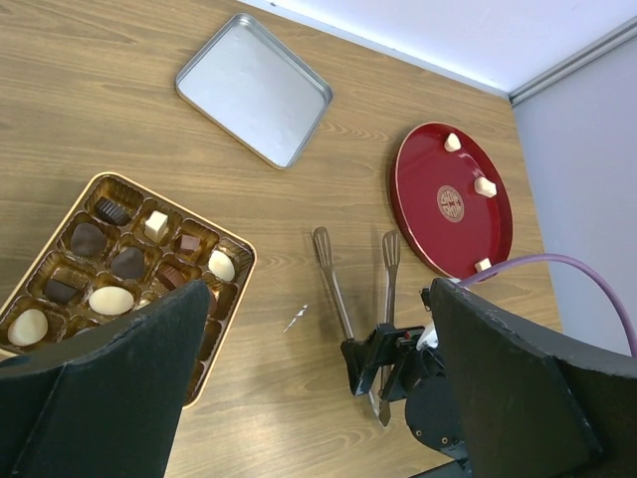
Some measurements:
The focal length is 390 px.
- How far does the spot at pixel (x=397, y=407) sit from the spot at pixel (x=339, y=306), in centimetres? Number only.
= 16.8
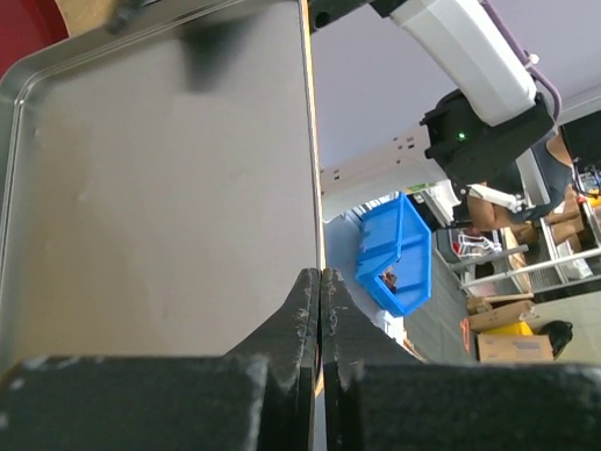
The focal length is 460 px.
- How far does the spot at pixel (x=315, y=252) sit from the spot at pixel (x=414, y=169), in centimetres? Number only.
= 40.3
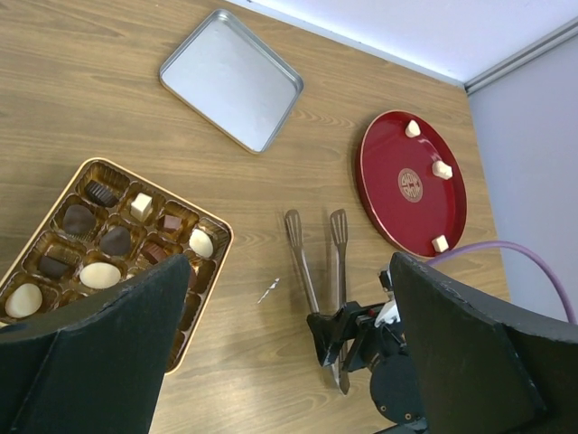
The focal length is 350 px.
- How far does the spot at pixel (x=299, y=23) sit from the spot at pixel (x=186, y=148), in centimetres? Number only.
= 35.9
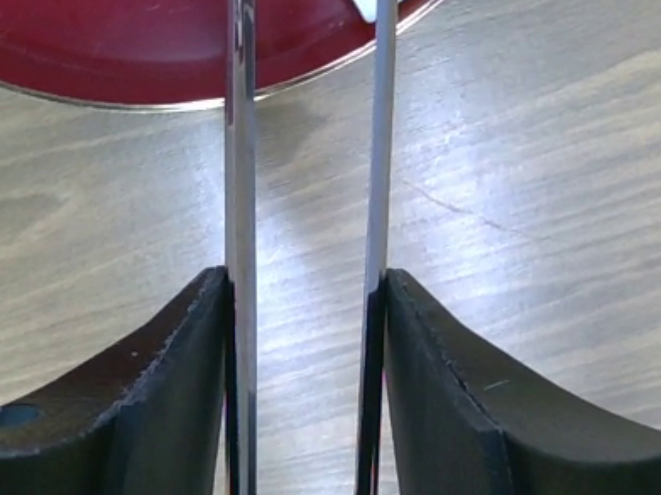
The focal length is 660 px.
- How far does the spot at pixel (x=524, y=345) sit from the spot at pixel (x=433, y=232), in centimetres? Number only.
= 6.3
